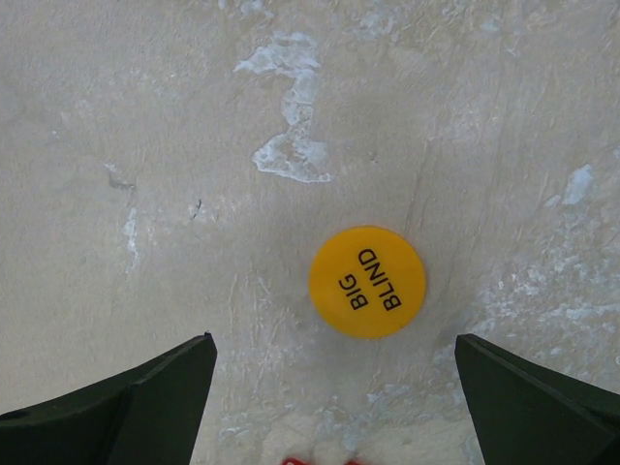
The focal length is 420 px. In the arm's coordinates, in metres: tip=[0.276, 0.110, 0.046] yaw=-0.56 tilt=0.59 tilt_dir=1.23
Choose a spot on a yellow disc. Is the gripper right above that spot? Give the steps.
Yellow disc: at (366, 276)
Where the gripper would land: (346, 308)
Gap right in the image ~ 0.008 m
Gap up in the image ~ 0.015 m
Image right, in the arm's axes = (cos(yaw), sin(yaw)) = (cos(-0.56), sin(-0.56)) = (0.847, -0.531)
Image up, in the arm's axes = (-sin(yaw), cos(yaw)) = (0.531, 0.847)
Move = gap right * image right + gap up * image up = 0.008 * (0.847, -0.531) + 0.015 * (0.531, 0.847) = (0.015, 0.008) m
Goal = tip + move = (0.276, 0.110) + (0.015, 0.008) = (0.291, 0.118) m
Distance to move = sqrt(0.015**2 + 0.008**2) = 0.017 m
Lined up (within 0.02 m)? 0.017 < 0.02, so yes
